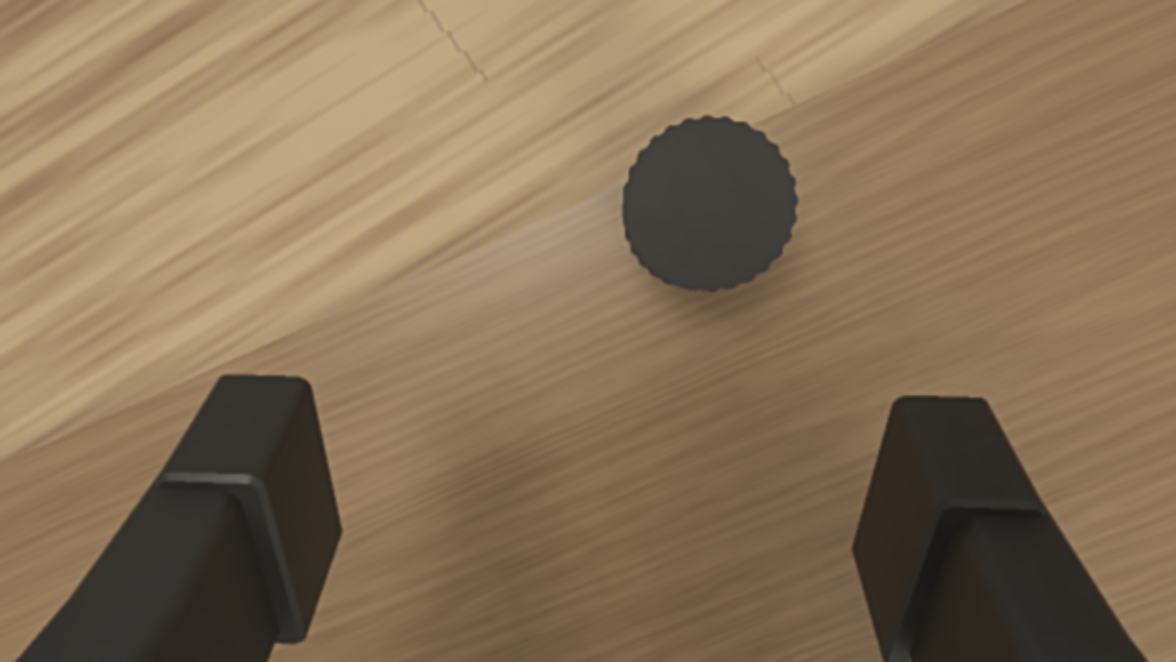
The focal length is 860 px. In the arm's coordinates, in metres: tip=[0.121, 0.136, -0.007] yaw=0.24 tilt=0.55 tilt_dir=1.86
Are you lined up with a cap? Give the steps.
Cap: pixel (708, 205)
Spot straight below the gripper: (610, 390)
Gap right in the picture ≈ 0.014 m
Gap up in the picture ≈ 0.031 m
Picture right, in the arm's axes = (cos(yaw), sin(yaw)) = (cos(0.24), sin(0.24)) = (0.971, 0.238)
Picture up, in the arm's axes = (-sin(yaw), cos(yaw)) = (-0.238, 0.971)
Move = gap right * picture right + gap up * picture up = 0.014 * (0.971, 0.238) + 0.031 * (-0.238, 0.971) = (0.006, 0.033) m
Target = tip + move = (0.121, 0.136) + (0.006, 0.033) = (0.127, 0.169) m
Length of the move = sqrt(0.006^2 + 0.033^2) = 0.034 m
Lined up (within 0.02 m)? 0.034 >= 0.02, so no
